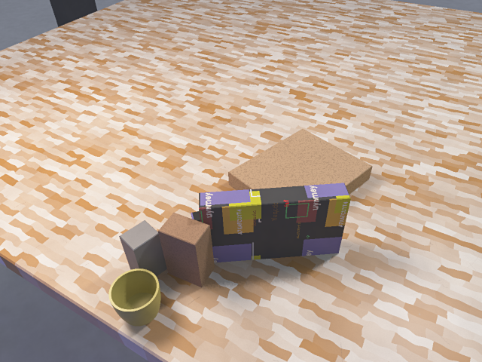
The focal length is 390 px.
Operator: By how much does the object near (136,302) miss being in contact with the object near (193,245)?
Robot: around 2.5 centimeters
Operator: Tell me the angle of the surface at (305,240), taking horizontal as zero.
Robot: around 90 degrees
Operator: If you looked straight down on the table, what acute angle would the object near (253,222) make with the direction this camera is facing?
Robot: around 87 degrees
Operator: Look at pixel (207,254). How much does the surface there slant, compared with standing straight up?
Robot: around 0 degrees
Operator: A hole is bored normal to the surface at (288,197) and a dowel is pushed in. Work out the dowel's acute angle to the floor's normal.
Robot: around 1 degree
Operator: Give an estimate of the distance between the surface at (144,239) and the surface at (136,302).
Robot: around 6.9 centimeters
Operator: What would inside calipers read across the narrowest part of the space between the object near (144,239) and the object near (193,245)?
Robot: around 0.4 centimeters
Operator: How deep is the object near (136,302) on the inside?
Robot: around 3.3 centimeters
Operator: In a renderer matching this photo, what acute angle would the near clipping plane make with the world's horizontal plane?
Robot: around 49 degrees
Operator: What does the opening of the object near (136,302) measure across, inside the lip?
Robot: around 4.4 centimeters
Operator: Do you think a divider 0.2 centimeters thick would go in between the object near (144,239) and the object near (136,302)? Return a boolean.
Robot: true
